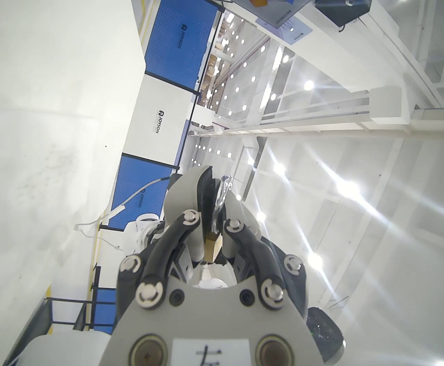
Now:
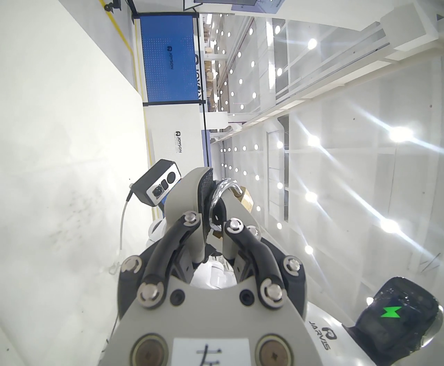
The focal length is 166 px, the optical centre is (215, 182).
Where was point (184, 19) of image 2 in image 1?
[208, 7]
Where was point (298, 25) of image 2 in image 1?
[303, 64]
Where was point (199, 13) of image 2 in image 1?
[225, 9]
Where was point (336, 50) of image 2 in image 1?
[325, 99]
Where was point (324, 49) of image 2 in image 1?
[315, 94]
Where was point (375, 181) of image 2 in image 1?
[315, 220]
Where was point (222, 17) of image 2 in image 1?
[242, 23]
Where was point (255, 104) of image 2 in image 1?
[242, 116]
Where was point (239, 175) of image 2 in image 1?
hidden
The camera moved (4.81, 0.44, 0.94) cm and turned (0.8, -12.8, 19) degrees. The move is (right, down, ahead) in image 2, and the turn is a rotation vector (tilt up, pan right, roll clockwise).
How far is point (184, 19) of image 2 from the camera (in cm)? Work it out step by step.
Match in image 1: (208, 7)
Lens distortion: too large to triangulate
Depth by eye ~ 264.8 cm
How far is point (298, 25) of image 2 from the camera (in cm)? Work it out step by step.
Match in image 1: (303, 64)
Lens distortion: too large to triangulate
Depth by eye ~ 369.3 cm
